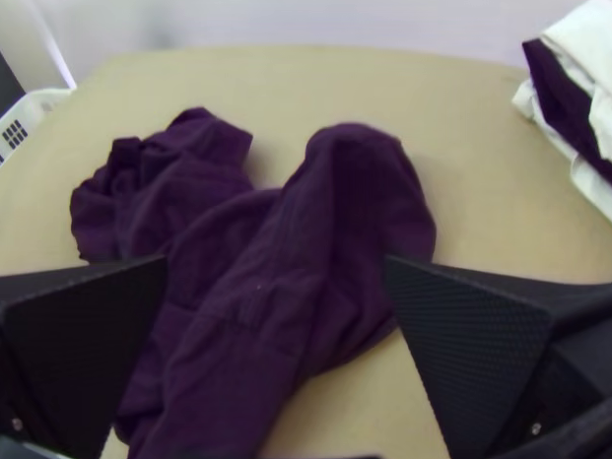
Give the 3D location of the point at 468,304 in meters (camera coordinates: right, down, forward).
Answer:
(0.035, 0.017, 0.066)

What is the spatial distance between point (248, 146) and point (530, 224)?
0.935 ft

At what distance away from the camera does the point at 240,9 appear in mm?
562

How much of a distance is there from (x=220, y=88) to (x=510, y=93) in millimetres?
417

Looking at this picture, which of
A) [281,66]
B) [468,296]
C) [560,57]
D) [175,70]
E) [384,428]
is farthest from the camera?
[175,70]

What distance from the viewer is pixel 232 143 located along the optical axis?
12.57 inches

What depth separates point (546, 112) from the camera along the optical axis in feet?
0.891

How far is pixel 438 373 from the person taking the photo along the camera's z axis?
0.256 ft

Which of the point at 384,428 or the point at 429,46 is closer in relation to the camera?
the point at 384,428

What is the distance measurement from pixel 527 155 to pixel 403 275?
0.983ft

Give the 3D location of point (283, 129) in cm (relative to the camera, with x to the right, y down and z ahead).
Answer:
(-2.6, -11.7, 38.4)

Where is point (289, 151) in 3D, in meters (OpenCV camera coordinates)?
(-0.018, -0.085, 0.361)

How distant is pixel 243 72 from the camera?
485 millimetres

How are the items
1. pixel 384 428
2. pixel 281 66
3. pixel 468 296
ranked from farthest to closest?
pixel 281 66 > pixel 384 428 > pixel 468 296

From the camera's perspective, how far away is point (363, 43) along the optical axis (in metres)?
0.540

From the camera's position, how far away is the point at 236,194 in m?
0.293

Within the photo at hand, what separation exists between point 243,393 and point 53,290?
0.176 m

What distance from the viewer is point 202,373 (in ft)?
0.642

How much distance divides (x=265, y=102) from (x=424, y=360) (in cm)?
40.4

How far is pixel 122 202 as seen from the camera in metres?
0.294

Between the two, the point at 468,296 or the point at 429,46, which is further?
the point at 429,46

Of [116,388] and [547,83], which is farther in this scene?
[547,83]

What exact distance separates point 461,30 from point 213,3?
49.3cm
